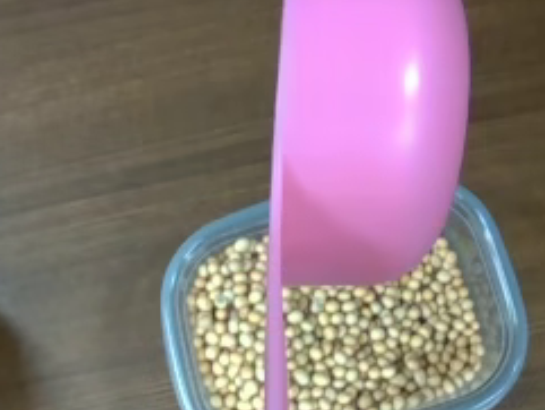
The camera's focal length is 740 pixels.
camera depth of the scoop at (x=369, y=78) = 11cm
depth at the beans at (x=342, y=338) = 35cm
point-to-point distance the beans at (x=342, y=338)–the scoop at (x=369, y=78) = 26cm
